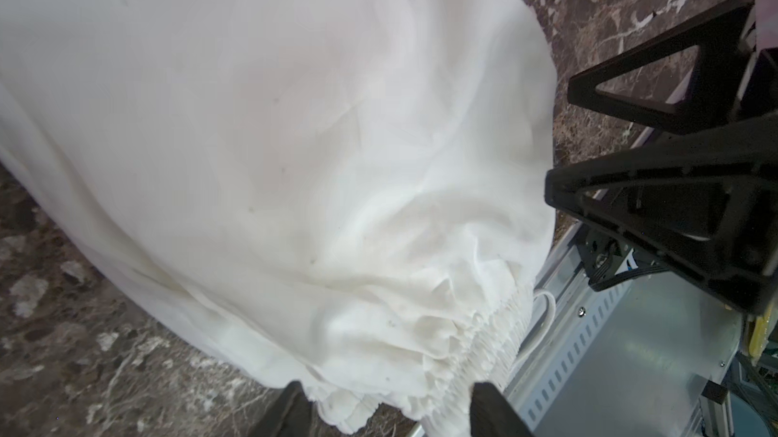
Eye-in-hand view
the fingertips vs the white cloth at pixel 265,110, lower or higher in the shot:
Lower
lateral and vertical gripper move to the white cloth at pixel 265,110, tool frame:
Left by 5 centimetres, up by 6 centimetres
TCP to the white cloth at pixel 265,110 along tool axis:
8 centimetres
